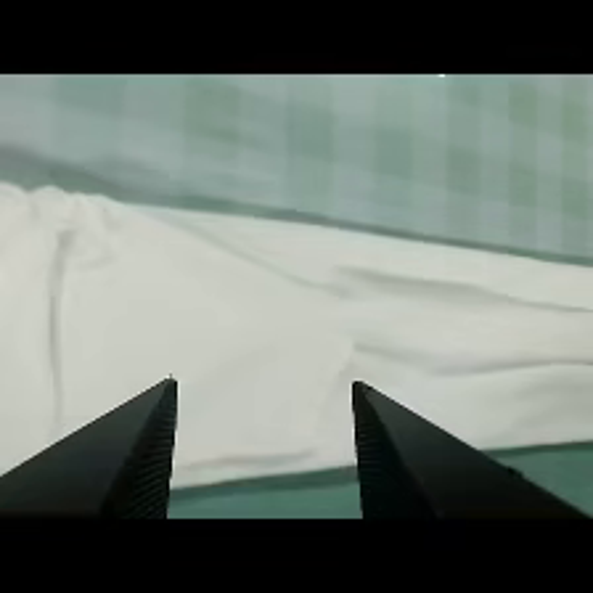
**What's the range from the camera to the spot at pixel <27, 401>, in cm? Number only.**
33.6

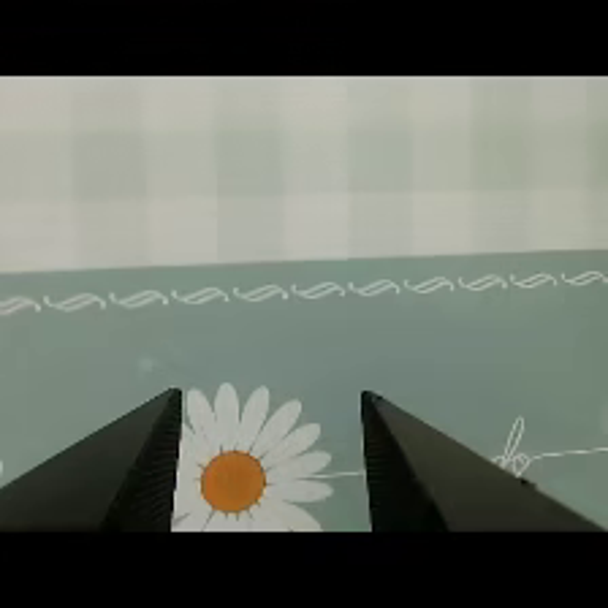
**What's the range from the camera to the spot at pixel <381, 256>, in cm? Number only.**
39.0

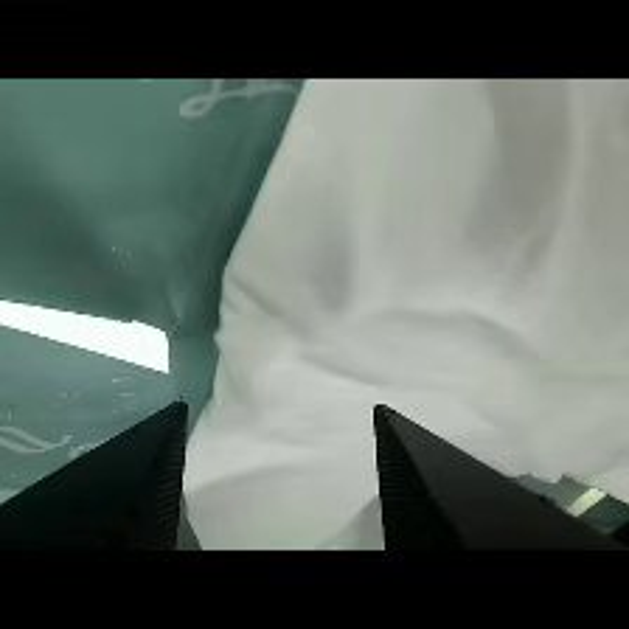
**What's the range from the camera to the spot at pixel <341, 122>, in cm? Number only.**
16.4

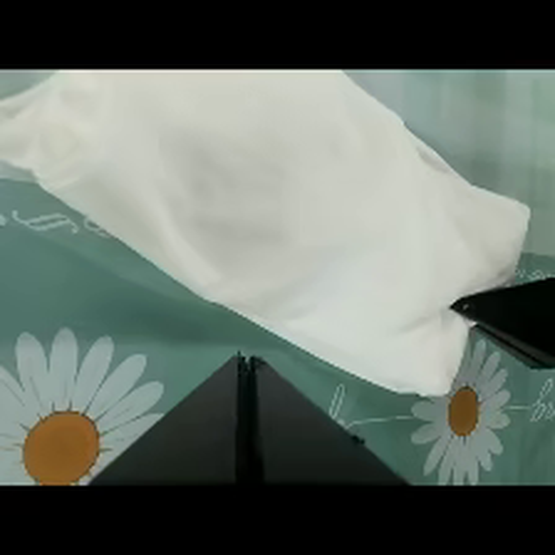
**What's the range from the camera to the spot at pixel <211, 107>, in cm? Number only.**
33.3

